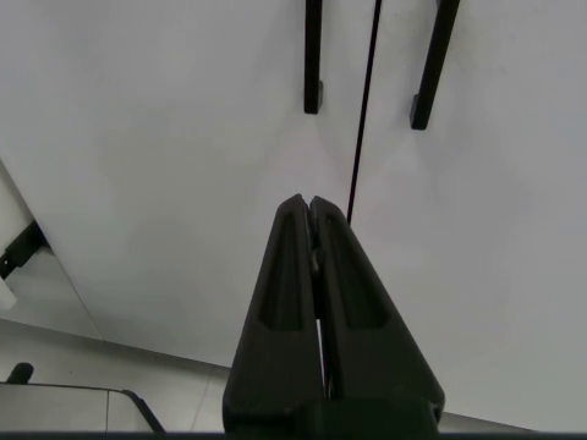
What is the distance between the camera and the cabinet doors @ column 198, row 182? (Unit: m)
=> 0.380 m.
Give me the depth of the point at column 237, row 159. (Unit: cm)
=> 35.2 cm.
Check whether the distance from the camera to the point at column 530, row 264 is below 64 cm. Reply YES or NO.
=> YES.
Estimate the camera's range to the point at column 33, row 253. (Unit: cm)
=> 50.8 cm.
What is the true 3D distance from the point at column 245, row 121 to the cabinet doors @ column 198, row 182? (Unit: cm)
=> 8.8 cm.
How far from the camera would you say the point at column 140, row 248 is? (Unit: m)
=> 0.469 m.
